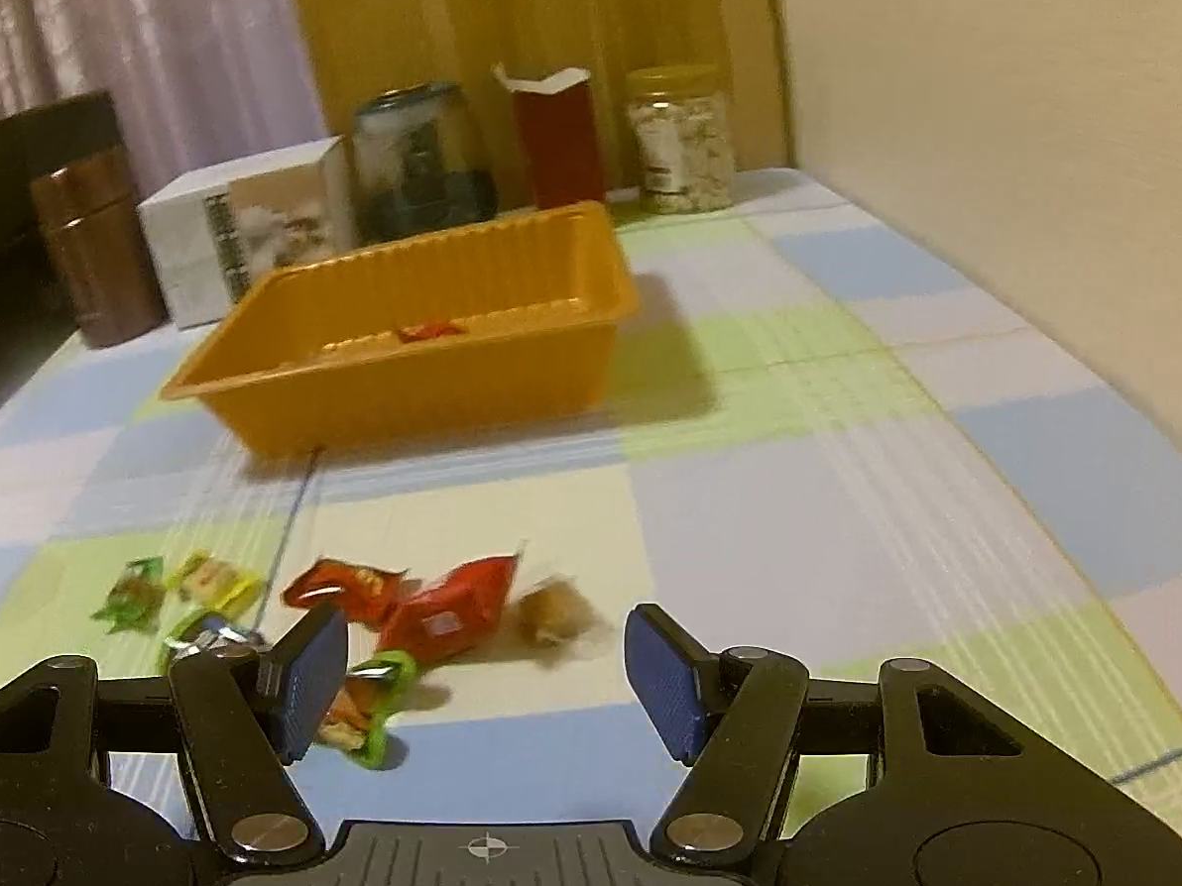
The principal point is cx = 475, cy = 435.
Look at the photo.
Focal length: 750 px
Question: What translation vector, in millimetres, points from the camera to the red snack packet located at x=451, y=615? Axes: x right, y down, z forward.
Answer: (-13, 64, 263)

